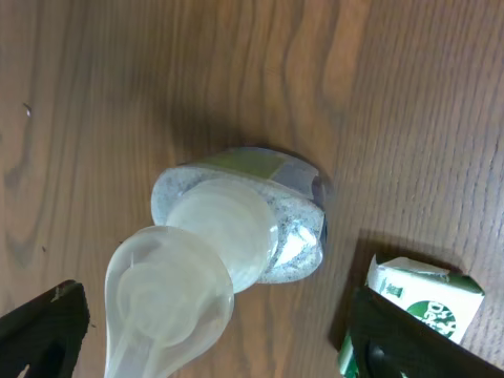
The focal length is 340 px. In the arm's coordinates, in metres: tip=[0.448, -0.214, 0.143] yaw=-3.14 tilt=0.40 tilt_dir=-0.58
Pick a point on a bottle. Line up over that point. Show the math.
Bottle: pixel (259, 237)
Going straight down, the gripper lands at: (212, 312)
Error right in the image ≈ 0.007 m
Error up in the image ≈ 0.013 m
Image right, in the arm's axes = (cos(yaw), sin(yaw)) = (cos(-3.14), sin(-3.14)) = (-1.000, -0.002)
Image up, in the arm's axes = (-sin(yaw), cos(yaw)) = (0.002, -1.000)
Move = error right × image right + error up × image up = 0.007 × (-1.000, -0.002) + 0.013 × (0.002, -1.000) = (-0.007, -0.013) m
New position = tip + move = (0.448, -0.214) + (-0.007, -0.013) = (0.441, -0.227) m
Distance to move = √((-0.007)² + (-0.013)²) = 0.015 m
Lined up already (within 0.02 m)? 0.015 < 0.02, so yes
